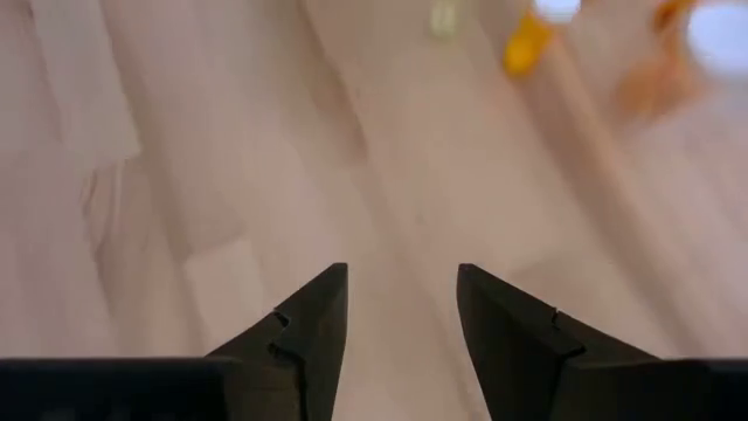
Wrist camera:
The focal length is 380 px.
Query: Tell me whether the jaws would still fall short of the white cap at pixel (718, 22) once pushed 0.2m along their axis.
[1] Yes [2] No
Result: 2
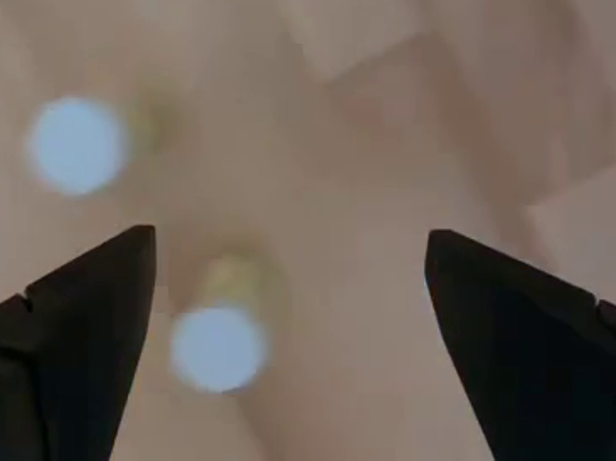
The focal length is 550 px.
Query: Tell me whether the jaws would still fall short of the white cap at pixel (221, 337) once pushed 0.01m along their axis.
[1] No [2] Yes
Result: 2
